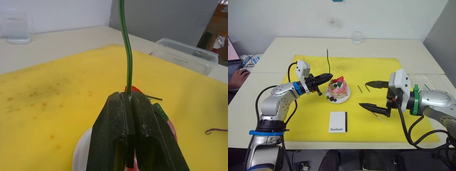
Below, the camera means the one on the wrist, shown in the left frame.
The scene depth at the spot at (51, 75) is 31.4 centimetres.
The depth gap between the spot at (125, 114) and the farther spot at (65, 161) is 10.3 centimetres.
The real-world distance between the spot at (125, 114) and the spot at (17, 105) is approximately 23.3 centimetres.
